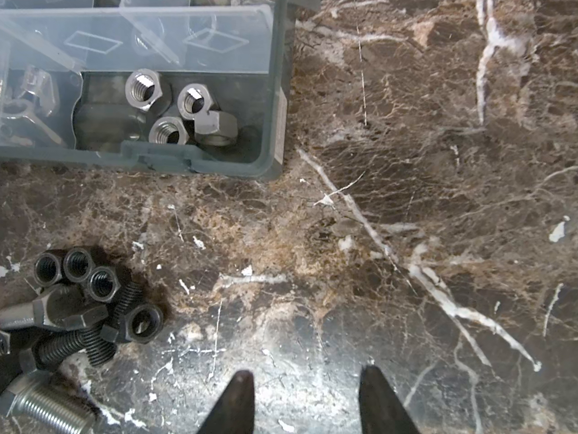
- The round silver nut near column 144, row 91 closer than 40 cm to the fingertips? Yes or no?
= yes
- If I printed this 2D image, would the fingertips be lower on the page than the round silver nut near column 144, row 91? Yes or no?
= yes
